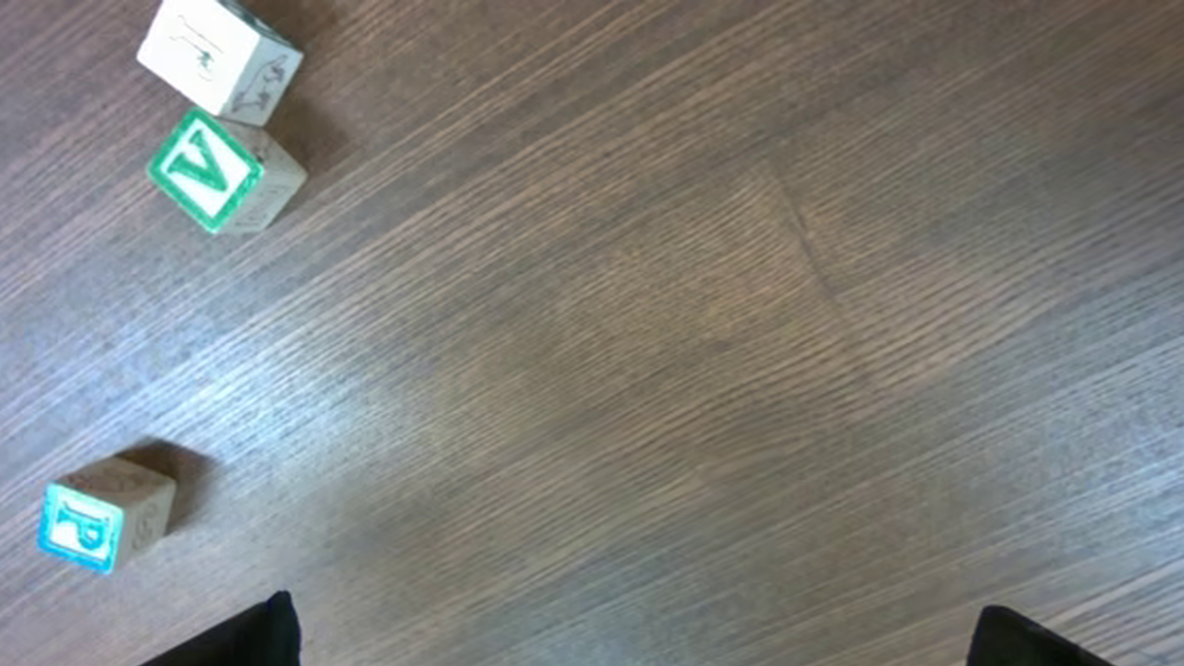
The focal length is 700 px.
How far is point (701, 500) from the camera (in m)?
0.277
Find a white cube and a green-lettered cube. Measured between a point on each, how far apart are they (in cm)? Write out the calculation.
White cube: at (219, 54), depth ≈ 21.5 cm
Green-lettered cube: at (223, 170), depth ≈ 22.3 cm
Difference across the image ≈ 3.4 cm
Depth difference = 22.3 − 21.5 = 0.8 cm
Straight-line distance = √(difference across the image² + depth difference²) = √(3.4² + 0.8²) = 3.5 cm
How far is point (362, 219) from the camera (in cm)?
25.5
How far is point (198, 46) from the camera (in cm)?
21.4
